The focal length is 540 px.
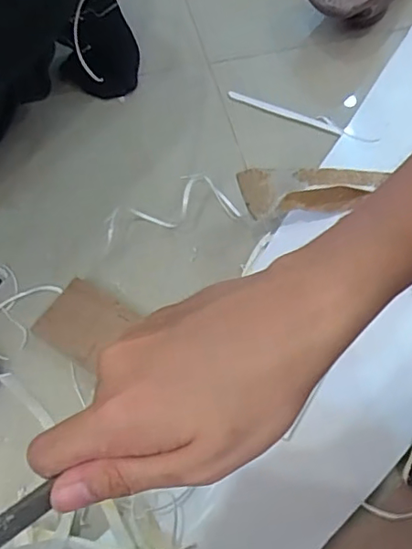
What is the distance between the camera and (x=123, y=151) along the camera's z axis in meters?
0.633

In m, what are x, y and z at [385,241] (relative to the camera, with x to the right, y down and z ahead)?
(0.078, -0.014, 0.230)

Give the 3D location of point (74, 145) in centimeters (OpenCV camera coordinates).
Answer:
(-15.1, -14.9, 63.4)

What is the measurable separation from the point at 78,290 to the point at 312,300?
0.355m

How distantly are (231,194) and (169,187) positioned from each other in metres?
0.075

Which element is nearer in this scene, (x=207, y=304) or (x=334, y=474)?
(x=207, y=304)

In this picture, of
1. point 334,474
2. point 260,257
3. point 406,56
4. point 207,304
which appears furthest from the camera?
point 406,56

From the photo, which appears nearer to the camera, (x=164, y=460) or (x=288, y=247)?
(x=164, y=460)

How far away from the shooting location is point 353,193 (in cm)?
56.7

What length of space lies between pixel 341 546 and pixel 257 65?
1.841 feet

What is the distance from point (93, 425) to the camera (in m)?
0.212

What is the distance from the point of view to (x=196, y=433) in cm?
20.7

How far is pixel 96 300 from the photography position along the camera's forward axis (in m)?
0.529

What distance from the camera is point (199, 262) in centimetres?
56.6

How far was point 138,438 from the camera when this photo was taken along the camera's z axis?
0.210m

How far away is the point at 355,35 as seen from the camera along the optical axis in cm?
72.3

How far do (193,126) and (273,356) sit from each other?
0.479m

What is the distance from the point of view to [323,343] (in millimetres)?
218

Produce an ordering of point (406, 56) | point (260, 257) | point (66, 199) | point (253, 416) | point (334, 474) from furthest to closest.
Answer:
point (406, 56) → point (66, 199) → point (260, 257) → point (334, 474) → point (253, 416)

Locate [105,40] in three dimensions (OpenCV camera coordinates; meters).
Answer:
(-0.109, -0.256, 0.598)

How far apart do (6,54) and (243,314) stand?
0.391 metres

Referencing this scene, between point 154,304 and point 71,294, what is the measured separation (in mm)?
81
